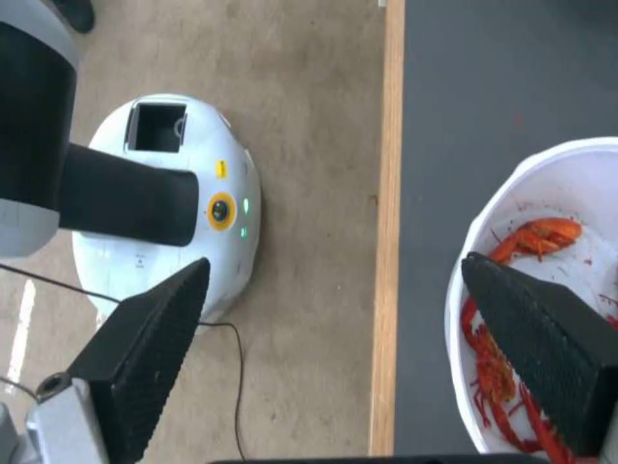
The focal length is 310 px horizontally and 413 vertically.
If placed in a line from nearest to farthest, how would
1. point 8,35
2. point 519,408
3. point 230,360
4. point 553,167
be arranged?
point 553,167 < point 519,408 < point 8,35 < point 230,360

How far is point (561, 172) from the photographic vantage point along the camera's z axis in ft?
0.875

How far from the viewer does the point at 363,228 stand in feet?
3.779

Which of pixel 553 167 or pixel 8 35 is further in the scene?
pixel 8 35

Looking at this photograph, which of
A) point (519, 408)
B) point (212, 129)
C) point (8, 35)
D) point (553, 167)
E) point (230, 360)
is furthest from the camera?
point (230, 360)

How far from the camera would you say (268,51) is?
1244 mm

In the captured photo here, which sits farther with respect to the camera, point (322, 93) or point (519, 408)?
point (322, 93)

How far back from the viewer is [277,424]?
1149mm

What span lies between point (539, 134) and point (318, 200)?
87.6 cm

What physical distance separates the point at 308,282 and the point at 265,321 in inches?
7.71

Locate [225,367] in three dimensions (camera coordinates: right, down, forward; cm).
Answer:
(-32.4, 38.6, 118.2)

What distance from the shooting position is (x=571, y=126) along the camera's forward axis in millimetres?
334

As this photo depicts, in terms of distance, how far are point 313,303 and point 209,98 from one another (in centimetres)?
75.0

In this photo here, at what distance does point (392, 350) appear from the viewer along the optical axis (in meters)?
0.340

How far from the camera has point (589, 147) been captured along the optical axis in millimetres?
245

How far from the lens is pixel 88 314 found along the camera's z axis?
1240 millimetres

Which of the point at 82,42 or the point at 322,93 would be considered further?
the point at 82,42

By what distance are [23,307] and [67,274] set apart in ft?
0.767

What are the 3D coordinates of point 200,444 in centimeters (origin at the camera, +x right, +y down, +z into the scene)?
(-41.9, 60.4, 117.6)

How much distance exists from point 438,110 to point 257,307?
959mm

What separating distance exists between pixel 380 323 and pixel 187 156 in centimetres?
80.2

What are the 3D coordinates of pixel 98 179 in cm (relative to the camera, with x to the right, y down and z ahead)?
(-49.6, -9.2, 71.9)

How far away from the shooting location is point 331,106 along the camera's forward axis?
1.201 metres
